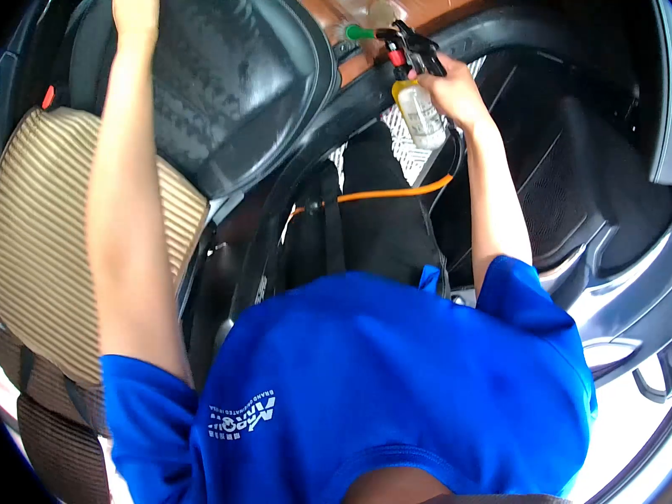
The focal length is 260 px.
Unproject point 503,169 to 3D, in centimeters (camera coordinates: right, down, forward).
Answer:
(20.0, -9.7, 25.2)

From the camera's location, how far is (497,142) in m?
0.244

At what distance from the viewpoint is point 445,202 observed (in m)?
0.588

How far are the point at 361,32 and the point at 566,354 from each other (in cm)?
57.8

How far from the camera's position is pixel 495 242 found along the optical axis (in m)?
0.265

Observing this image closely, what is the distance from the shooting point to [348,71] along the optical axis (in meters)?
0.463

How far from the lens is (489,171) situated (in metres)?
0.251

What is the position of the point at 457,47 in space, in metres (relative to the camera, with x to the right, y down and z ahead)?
(0.269, -0.463, 0.399)

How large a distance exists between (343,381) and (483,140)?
11.23 inches

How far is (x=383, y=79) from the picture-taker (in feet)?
1.683

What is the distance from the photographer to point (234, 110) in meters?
0.333

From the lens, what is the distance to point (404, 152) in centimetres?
114.5

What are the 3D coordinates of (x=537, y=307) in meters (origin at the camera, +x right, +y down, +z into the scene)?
(0.168, 0.050, 0.165)

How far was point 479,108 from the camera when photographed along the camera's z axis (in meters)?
0.236
